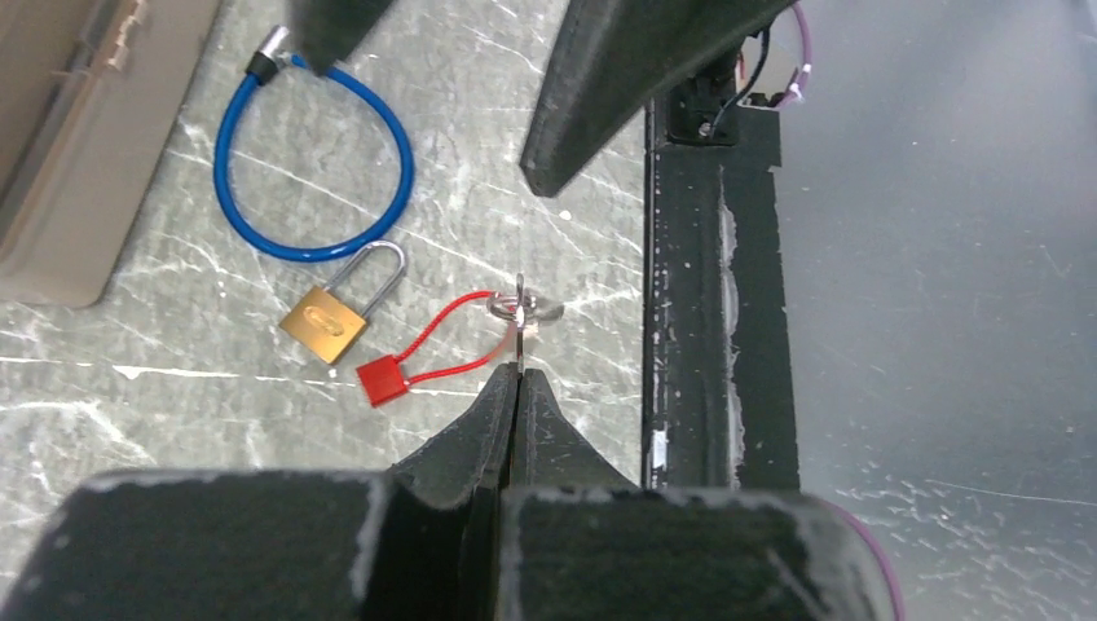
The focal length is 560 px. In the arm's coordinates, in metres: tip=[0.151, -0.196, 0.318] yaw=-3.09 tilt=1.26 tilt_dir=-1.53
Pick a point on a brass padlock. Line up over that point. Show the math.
Brass padlock: pixel (321, 322)
Where the gripper would land: (529, 479)
Error right in the image ≈ -0.173 m
Error up in the image ≈ 0.119 m
Image right, in the arm's axes = (cos(yaw), sin(yaw)) = (cos(-3.09), sin(-3.09)) = (-0.999, -0.052)
Image up, in the arm's axes = (-sin(yaw), cos(yaw)) = (0.052, -0.999)
Move = error right * image right + error up * image up = -0.173 * (-0.999, -0.052) + 0.119 * (0.052, -0.999) = (0.179, -0.110) m
Goal = tip + move = (0.151, -0.196) + (0.179, -0.110) = (0.330, -0.306) m
Length of the move = sqrt(0.179^2 + (-0.110)^2) = 0.210 m
Lined up already (within 0.02 m)? 0.210 >= 0.02, so no
